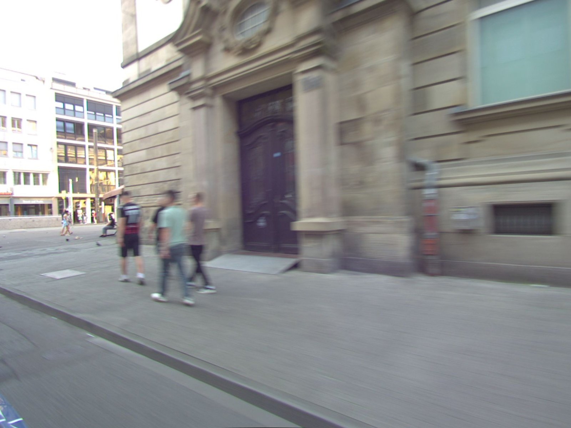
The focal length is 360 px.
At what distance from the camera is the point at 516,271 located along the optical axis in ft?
18.7

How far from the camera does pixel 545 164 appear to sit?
5563 millimetres

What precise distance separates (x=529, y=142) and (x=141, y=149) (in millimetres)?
13077

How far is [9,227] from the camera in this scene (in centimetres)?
3795

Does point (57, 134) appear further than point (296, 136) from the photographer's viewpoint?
Yes

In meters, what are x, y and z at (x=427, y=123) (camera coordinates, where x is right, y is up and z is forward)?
(2.61, 1.63, 6.72)

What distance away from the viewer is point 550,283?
5360 millimetres

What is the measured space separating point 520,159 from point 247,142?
5868 millimetres

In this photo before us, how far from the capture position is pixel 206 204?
597cm

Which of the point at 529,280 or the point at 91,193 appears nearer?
the point at 529,280

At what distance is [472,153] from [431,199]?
1.05 m

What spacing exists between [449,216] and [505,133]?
1557 millimetres

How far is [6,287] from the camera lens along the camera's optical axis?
726 cm

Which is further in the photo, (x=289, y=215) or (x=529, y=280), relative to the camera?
(x=289, y=215)

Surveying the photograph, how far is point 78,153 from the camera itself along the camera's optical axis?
53370 mm

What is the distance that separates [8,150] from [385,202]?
53373 millimetres

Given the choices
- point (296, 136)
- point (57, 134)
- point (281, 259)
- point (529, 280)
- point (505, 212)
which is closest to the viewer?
point (529, 280)

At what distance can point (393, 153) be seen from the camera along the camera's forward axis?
21.2 ft

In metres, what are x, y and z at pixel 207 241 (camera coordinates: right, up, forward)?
(-1.30, -0.45, 5.85)

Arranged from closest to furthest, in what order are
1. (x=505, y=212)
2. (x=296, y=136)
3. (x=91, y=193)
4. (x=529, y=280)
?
(x=529, y=280) < (x=505, y=212) < (x=296, y=136) < (x=91, y=193)

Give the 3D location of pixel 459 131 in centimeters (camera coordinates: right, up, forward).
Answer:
(304, 141, 639)

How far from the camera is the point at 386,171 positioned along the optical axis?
653 cm

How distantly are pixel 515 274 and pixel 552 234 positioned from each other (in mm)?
766
